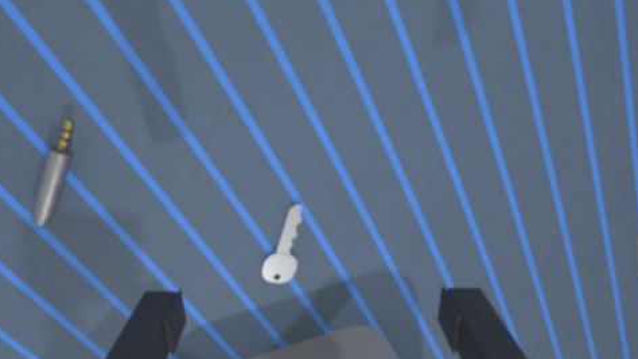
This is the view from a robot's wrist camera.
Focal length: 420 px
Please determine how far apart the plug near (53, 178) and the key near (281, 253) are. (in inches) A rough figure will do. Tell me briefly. Roughly 4 in in a straight line.
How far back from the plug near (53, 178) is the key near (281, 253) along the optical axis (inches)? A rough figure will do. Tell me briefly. Looks like 2 in.
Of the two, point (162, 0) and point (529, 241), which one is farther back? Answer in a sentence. Point (529, 241) sits farther back.
